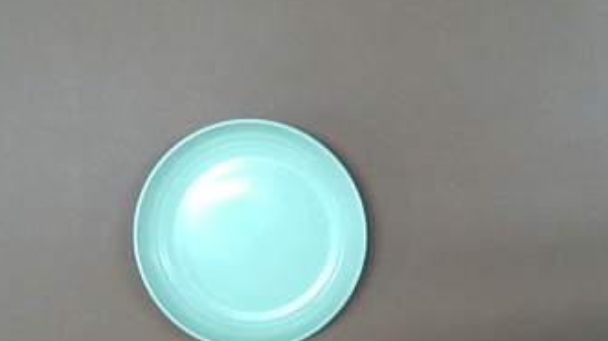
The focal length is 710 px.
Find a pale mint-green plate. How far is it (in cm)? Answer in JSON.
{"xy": [248, 220], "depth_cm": 62.8}
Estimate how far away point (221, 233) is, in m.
0.630
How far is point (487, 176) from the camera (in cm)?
62.2
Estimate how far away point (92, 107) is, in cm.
62.4
